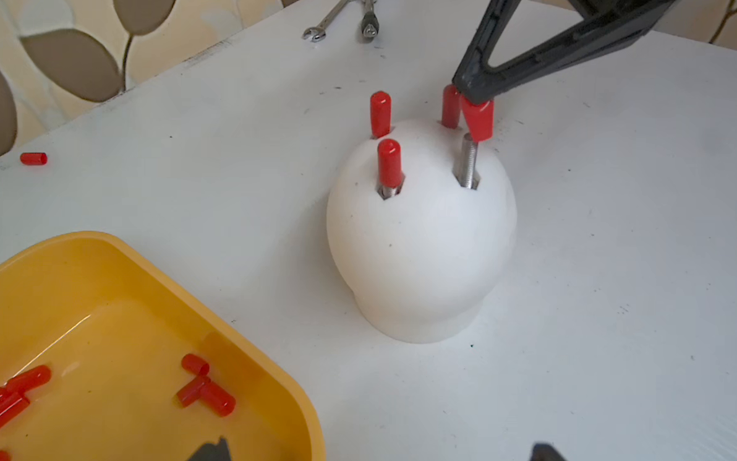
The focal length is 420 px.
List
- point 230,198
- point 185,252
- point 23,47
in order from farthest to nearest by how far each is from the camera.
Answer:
point 23,47, point 230,198, point 185,252

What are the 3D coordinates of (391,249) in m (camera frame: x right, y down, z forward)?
(0.012, 0.009, 0.218)

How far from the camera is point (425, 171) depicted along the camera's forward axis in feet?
0.704

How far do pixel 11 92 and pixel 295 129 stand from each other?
305mm

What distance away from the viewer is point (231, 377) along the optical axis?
25.7 cm

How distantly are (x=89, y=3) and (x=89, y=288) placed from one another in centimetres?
34.8

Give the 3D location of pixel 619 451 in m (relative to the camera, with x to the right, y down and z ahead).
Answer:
(0.141, 0.115, 0.228)

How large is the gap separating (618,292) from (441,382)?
0.467 ft

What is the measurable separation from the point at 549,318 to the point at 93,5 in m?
0.557

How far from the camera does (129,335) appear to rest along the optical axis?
0.293m

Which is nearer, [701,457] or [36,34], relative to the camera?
[701,457]

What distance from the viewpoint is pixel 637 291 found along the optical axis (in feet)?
0.946

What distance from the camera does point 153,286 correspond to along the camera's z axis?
264mm

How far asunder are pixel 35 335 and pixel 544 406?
0.329 m

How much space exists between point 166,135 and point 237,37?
0.211m

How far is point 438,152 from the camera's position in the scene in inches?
8.67

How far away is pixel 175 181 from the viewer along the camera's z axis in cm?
40.0

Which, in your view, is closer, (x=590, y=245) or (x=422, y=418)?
(x=422, y=418)

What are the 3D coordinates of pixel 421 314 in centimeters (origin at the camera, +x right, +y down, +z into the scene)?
(3.1, 4.6, 23.9)

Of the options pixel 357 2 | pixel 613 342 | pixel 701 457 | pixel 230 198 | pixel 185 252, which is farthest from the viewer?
pixel 357 2

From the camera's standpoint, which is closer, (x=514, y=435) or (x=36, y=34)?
(x=514, y=435)

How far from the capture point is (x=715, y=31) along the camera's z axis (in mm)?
528

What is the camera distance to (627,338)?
0.268m
